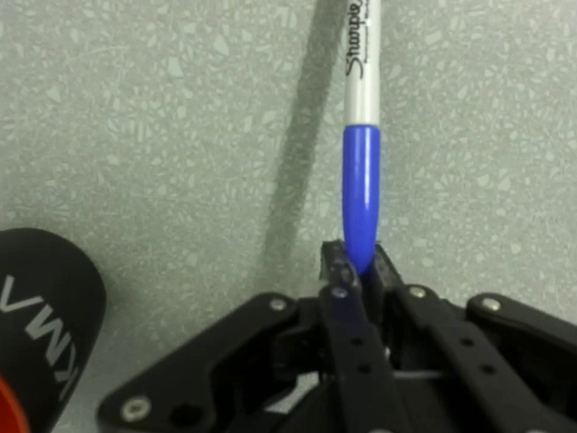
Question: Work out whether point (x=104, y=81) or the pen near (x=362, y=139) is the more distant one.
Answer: point (x=104, y=81)

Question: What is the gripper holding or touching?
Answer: A Sharpie marker's blue end

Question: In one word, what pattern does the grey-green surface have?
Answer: Speckled

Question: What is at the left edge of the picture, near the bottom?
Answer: It is a black object with a rounded end and pale lettering, though it's unclear exactly what it is.

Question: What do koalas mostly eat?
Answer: Eucalyptus leaves

